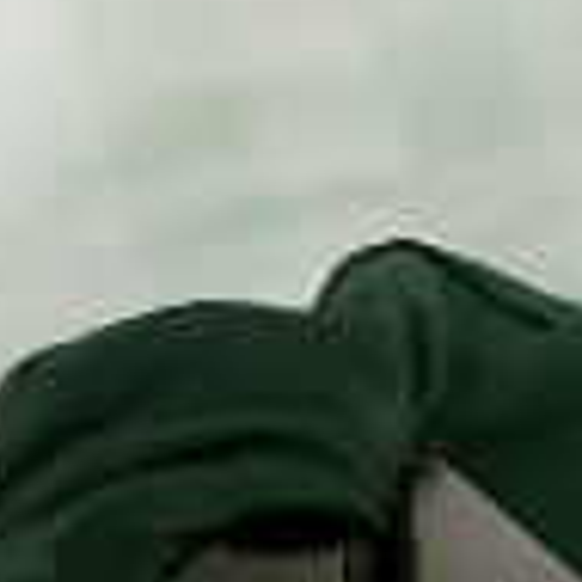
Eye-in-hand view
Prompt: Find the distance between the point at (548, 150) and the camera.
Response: 0.396 metres.

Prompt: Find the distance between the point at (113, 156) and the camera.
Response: 0.381 metres.

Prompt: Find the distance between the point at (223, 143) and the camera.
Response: 0.385 metres.

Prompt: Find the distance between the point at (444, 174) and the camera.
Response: 0.391 metres.

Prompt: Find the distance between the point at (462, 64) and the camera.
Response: 0.395 metres.

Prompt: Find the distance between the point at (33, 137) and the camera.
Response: 0.379 metres.

